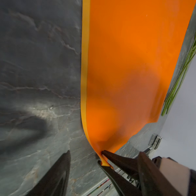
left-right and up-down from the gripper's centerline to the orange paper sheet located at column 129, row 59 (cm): 4.1 right, 6.2 up
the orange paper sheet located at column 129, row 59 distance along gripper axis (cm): 9.6
